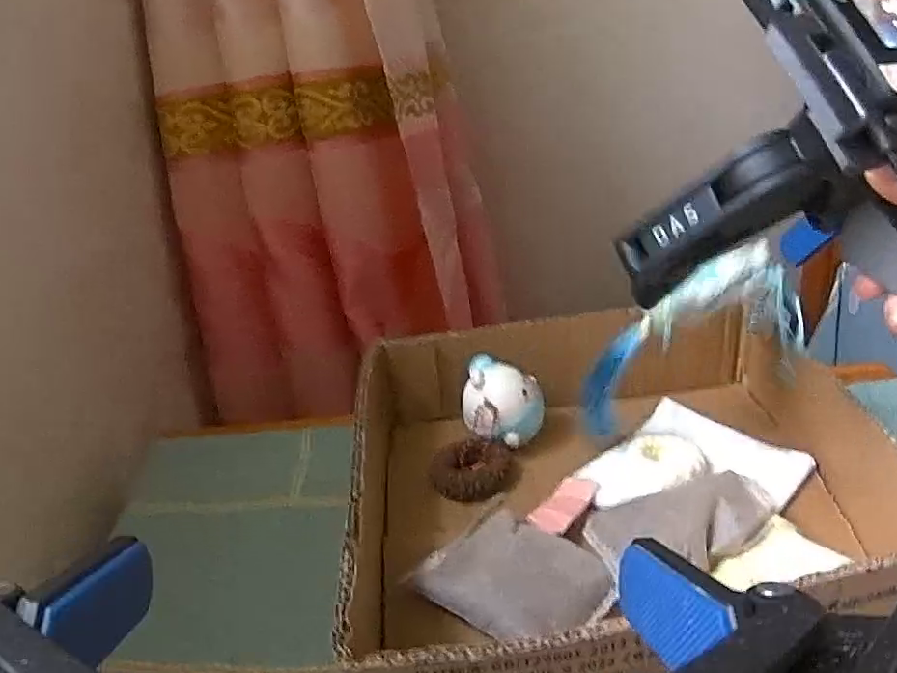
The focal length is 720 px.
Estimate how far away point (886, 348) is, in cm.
83.7
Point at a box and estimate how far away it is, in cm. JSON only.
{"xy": [365, 499], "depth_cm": 32.1}
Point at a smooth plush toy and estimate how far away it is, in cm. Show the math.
Position in the image: (499, 401)
Edges: (462, 392), (546, 414)
Span in pixels = √((546 − 462)² + (414 − 392)²) = 87 px
Actual span ≈ 5.1 cm
Distance = focal length × actual span ÷ span in pixels = 720 × 5.1 ÷ 87 = 42.2 cm
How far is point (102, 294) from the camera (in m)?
0.519
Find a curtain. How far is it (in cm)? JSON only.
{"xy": [298, 111], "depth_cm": 64.9}
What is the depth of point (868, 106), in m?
0.155
